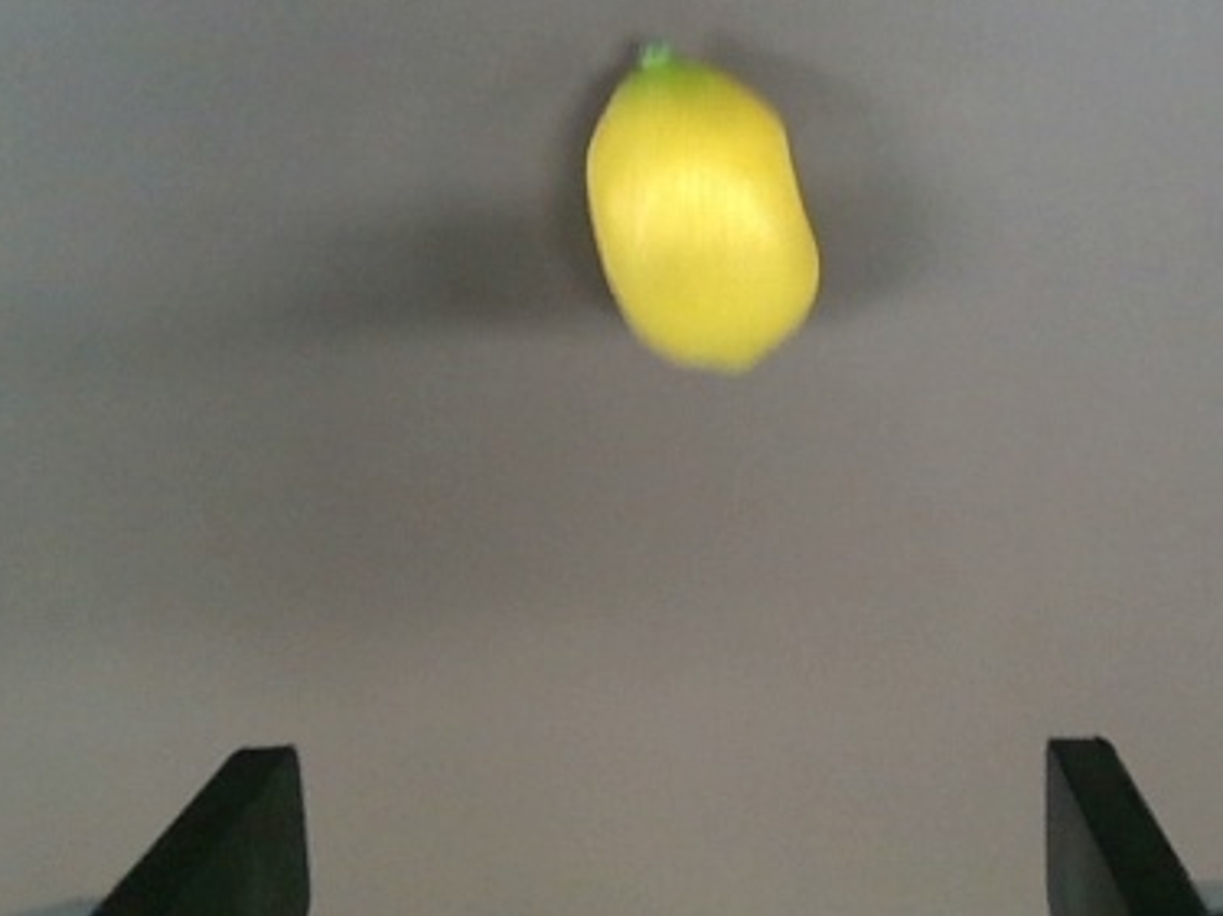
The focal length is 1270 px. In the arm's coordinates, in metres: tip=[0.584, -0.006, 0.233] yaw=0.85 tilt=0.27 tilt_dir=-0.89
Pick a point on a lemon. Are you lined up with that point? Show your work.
Lemon: at (706, 242)
Where the gripper would land: (746, 257)
Offset right in the image ≈ -0.010 m
Offset up in the image ≈ 0.004 m
Image right, in the arm's axes = (cos(yaw), sin(yaw)) = (cos(0.85), sin(0.85)) = (0.660, 0.751)
Image up, in the arm's axes = (-sin(yaw), cos(yaw)) = (-0.751, 0.660)
Move = offset right · image right + offset up · image up = -0.010 · (0.660, 0.751) + 0.004 · (-0.751, 0.660) = (-0.010, -0.005) m
Target = tip + move = (0.584, -0.006) + (-0.010, -0.005) = (0.574, -0.011) m
Distance to move = √((-0.010)² + (-0.005)²) = 0.011 m
Lined up (within 0.02 m)? 0.011 < 0.02, so yes
